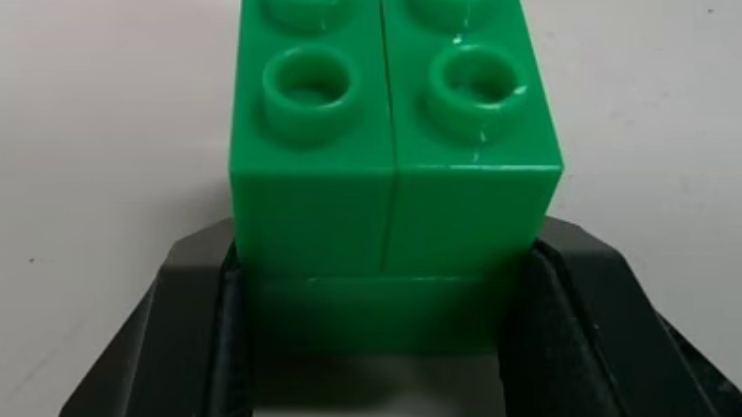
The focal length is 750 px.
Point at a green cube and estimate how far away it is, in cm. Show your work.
Position in the image: (395, 149)
Endpoints: (229, 152), (558, 148)
Size in the image = sqrt((558 - 229)^2 + (152 - 148)^2) = 329 px
True size ≈ 3.3 cm
Depth = focal length * true size / size in the image = 750 * 3.3 / 329 = 7.5 cm
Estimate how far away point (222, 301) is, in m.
0.079
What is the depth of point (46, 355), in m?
0.094
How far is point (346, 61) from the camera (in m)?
0.078
